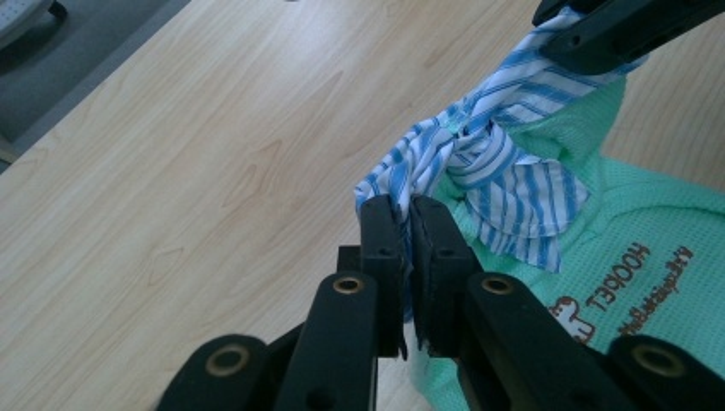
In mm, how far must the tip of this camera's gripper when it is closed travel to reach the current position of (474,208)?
34

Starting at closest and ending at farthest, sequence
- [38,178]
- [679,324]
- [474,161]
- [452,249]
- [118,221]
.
[452,249] → [474,161] → [679,324] → [118,221] → [38,178]

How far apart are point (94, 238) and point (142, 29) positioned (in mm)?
1222

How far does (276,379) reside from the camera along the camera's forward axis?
0.060 m

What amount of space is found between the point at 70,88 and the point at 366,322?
1467 mm

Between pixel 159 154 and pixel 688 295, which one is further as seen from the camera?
pixel 159 154

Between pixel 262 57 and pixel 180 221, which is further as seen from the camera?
pixel 262 57

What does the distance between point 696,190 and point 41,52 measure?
5.591 ft

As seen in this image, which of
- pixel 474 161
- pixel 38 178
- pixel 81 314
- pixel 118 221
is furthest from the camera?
pixel 38 178

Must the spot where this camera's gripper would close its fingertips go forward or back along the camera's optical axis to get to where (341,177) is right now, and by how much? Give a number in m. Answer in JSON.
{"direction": "forward", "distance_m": 0.132}

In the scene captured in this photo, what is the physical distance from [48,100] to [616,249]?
1.496 metres

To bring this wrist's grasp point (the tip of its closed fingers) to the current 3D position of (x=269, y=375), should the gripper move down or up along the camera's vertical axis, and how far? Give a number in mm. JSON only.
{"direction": "down", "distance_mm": 19}

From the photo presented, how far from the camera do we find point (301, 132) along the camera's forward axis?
26.5 centimetres

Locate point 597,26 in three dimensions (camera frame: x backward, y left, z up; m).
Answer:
(-0.111, -0.071, 0.054)

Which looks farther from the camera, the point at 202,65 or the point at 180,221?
the point at 202,65

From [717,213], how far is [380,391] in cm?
20.0

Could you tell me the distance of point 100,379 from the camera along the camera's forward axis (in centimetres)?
22.1

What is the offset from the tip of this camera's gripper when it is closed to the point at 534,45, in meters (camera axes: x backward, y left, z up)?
(-0.010, -0.048, 0.061)

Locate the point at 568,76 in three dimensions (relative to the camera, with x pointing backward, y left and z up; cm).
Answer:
(-12.9, -7.2, 4.5)

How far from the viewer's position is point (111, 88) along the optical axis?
1.042ft

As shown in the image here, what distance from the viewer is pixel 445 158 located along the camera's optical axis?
0.101m

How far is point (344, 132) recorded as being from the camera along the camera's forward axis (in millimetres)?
259

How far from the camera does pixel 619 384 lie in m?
0.054

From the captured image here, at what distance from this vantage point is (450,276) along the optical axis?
0.073 meters

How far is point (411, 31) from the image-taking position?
0.284m

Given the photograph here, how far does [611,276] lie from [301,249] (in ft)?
0.564

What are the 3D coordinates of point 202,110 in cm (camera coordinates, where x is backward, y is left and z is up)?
(-29.0, 12.6, 7.5)
